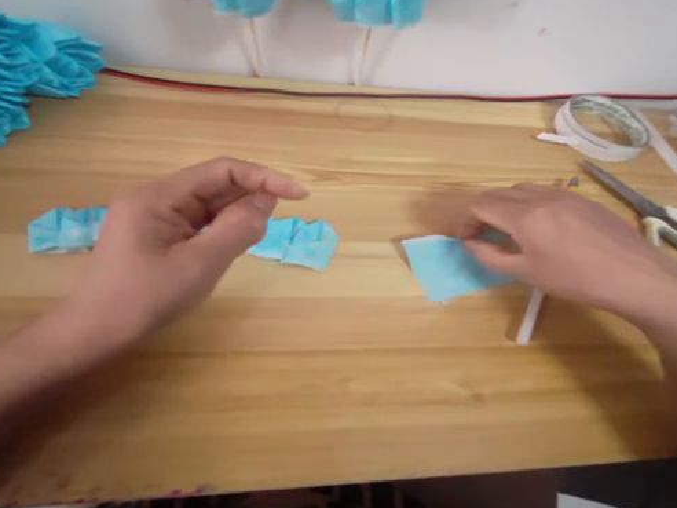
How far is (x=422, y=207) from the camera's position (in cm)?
33.3

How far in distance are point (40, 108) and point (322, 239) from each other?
260 millimetres

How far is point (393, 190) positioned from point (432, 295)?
112 millimetres

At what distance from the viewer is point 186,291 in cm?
17.5

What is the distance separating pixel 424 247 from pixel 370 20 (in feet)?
0.661

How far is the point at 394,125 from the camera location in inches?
14.49

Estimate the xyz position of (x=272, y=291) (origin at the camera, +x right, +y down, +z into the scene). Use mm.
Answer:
(-44, 32, 294)

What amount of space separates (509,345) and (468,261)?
0.252 ft

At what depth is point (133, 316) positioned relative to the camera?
0.173m

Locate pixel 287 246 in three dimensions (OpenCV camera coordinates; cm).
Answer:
(-3.4, -0.7, 29.0)

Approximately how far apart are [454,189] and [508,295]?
11.8cm

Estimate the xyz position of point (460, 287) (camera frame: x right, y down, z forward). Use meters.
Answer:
(0.087, 0.030, 0.309)

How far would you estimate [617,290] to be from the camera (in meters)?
0.219

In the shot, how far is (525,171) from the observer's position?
1.227 ft

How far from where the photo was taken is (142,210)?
0.169 meters

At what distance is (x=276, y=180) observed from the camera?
0.634 feet

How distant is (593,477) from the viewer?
0.673m

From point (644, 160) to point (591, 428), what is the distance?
1.093 feet
